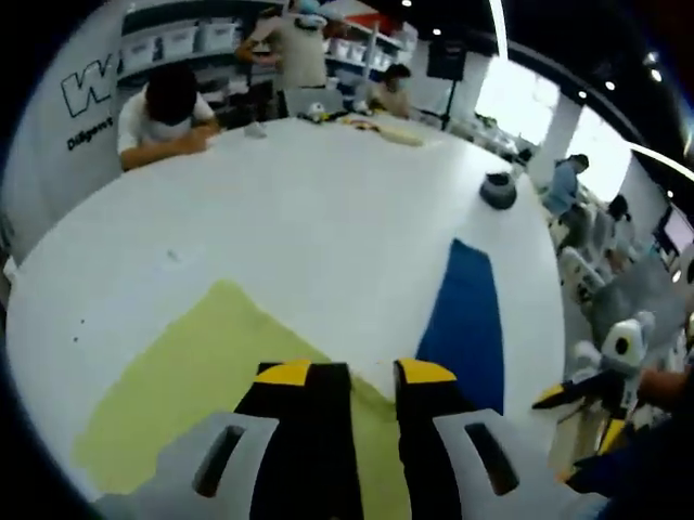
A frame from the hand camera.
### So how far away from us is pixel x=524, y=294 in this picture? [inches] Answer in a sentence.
Seen from the camera, pixel x=524, y=294 lies at a depth of 8.8 in.

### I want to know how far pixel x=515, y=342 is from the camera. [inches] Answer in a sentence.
From the lens, pixel x=515, y=342 is about 6.9 in away.

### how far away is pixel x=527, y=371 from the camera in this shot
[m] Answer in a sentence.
In this image, the depth of pixel x=527, y=371 is roughly 0.146 m.

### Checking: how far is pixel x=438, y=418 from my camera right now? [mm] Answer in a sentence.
The distance from the camera to pixel x=438, y=418 is 57 mm.

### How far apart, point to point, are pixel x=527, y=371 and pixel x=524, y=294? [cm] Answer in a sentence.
The vector from pixel x=527, y=371 to pixel x=524, y=294 has a length of 11.1 cm.

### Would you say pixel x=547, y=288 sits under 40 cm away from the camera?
yep

